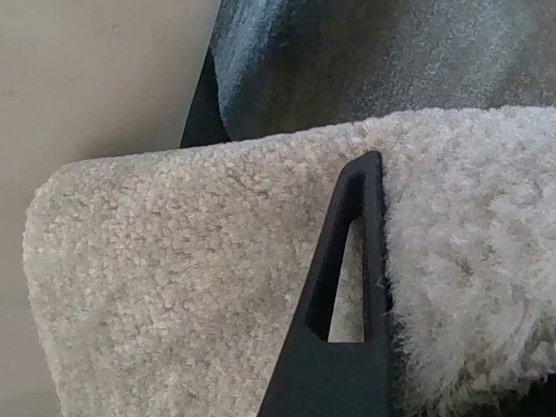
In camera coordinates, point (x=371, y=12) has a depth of 41.6 cm.
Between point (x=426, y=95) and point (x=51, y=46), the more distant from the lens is point (x=426, y=95).
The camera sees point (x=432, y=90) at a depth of 36.9 cm.
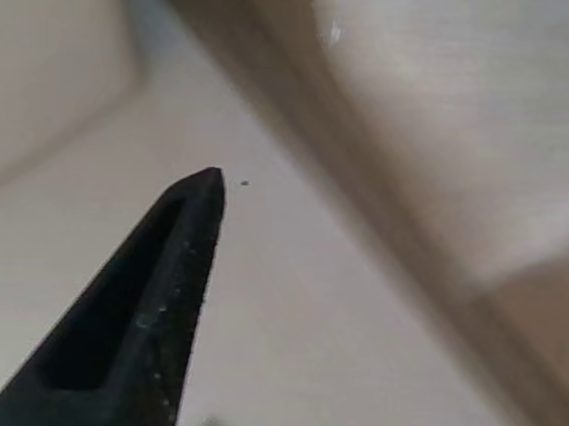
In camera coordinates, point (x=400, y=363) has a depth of 67.0 cm.
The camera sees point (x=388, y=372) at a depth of 67.0 cm.
